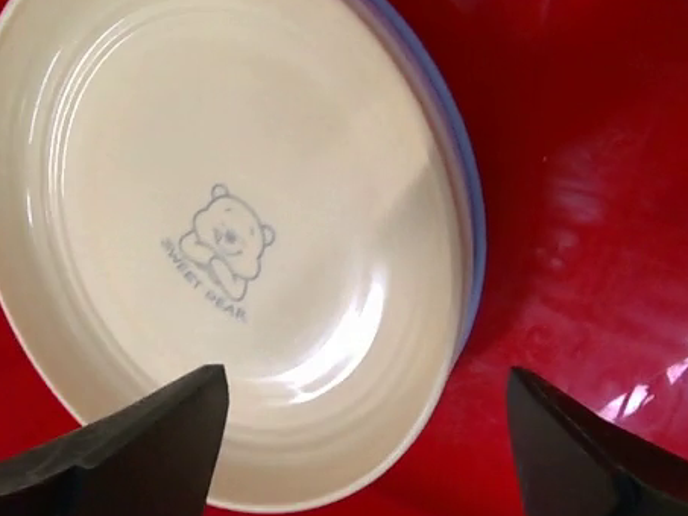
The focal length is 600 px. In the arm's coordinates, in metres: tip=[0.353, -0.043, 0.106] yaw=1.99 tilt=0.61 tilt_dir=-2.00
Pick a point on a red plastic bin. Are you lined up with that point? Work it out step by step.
Red plastic bin: pixel (658, 94)
Where the gripper would land if lowered vertically: (434, 305)
Error right in the image ≈ 0.054 m
Error up in the image ≈ 0.063 m
Image right, in the arm's axes = (cos(yaw), sin(yaw)) = (cos(1.99), sin(1.99)) = (-0.407, 0.913)
Image up, in the arm's axes = (-sin(yaw), cos(yaw)) = (-0.913, -0.407)
Move = error right * image right + error up * image up = 0.054 * (-0.407, 0.913) + 0.063 * (-0.913, -0.407) = (-0.079, 0.024) m
Goal = tip + move = (0.353, -0.043) + (-0.079, 0.024) = (0.274, -0.019) m
Distance to move = sqrt((-0.079)^2 + 0.024^2) = 0.083 m
Lined up (within 0.02 m)? 0.083 >= 0.02, so no
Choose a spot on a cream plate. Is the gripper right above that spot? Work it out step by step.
Cream plate: pixel (210, 175)
Where the gripper would land if lowered vertically: (434, 305)
Error right in the image ≈ -0.091 m
Error up in the image ≈ 0.033 m
Image right, in the arm's axes = (cos(yaw), sin(yaw)) = (cos(1.99), sin(1.99)) = (-0.407, 0.913)
Image up, in the arm's axes = (-sin(yaw), cos(yaw)) = (-0.913, -0.407)
Move = error right * image right + error up * image up = -0.091 * (-0.407, 0.913) + 0.033 * (-0.913, -0.407) = (0.007, -0.097) m
Goal = tip + move = (0.353, -0.043) + (0.007, -0.097) = (0.360, -0.140) m
Distance to move = sqrt(0.007^2 + (-0.097)^2) = 0.097 m
Lined up (within 0.02 m)? 0.097 >= 0.02, so no
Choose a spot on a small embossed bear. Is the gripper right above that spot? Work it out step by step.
Small embossed bear: pixel (227, 240)
Where the gripper would land if lowered vertically: (434, 305)
Error right in the image ≈ -0.085 m
Error up in the image ≈ 0.007 m
Image right, in the arm's axes = (cos(yaw), sin(yaw)) = (cos(1.99), sin(1.99)) = (-0.407, 0.913)
Image up, in the arm's axes = (-sin(yaw), cos(yaw)) = (-0.913, -0.407)
Move = error right * image right + error up * image up = -0.085 * (-0.407, 0.913) + 0.007 * (-0.913, -0.407) = (0.028, -0.080) m
Goal = tip + move = (0.353, -0.043) + (0.028, -0.080) = (0.381, -0.123) m
Distance to move = sqrt(0.028^2 + (-0.080)^2) = 0.085 m
Lined up (within 0.02 m)? 0.085 >= 0.02, so no
